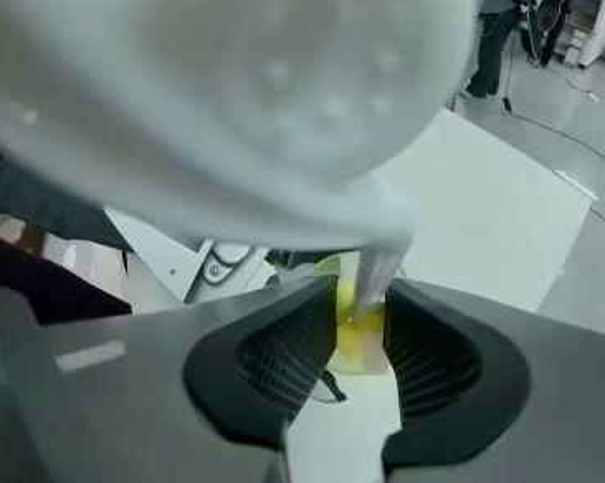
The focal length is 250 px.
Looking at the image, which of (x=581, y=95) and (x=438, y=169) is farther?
(x=581, y=95)

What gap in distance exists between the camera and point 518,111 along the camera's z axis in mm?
1477

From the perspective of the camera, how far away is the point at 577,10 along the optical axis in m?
1.11

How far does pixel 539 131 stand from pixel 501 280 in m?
2.20

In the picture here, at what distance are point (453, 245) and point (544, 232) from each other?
140 mm

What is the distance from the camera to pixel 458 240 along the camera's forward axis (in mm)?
277

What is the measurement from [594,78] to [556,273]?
457.2cm

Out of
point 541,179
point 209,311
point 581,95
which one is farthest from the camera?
point 581,95

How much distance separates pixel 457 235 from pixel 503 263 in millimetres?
68

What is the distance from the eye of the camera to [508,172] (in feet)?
0.99

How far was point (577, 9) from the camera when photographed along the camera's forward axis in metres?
1.09

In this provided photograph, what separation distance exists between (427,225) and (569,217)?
228mm

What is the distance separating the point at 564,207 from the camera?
24.7 centimetres

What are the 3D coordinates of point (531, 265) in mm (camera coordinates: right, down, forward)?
(267, 50, 231)

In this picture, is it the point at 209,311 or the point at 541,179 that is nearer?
the point at 209,311

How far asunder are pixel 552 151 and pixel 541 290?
1.99m

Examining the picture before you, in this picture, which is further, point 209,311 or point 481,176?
point 481,176

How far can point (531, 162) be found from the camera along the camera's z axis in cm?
29.8

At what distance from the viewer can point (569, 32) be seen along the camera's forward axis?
1428 millimetres

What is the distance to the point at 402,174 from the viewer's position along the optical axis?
0.35 m

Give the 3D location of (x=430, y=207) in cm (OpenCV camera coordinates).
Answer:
(17.4, -4.0, 31.1)

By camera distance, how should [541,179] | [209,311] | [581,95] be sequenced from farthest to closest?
[581,95] → [541,179] → [209,311]

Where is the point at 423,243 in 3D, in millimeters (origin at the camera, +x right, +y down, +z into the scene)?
(147, 9, 288)
